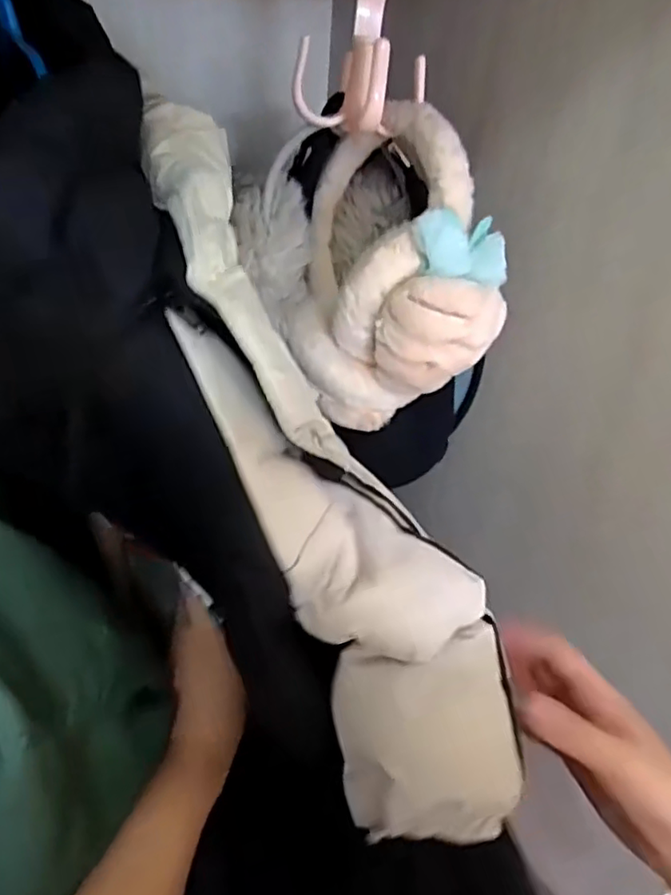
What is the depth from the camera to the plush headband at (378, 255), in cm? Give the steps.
Edges: (388, 101), (388, 420)
Physical size parallel to the image plane ≈ 21.1 cm
Size in the image = 420 - 101 = 319 px
Focal length ≈ 630 px
Depth = focal length * physical size / size in the image = 630 * 21.1 / 319 = 41.7 cm
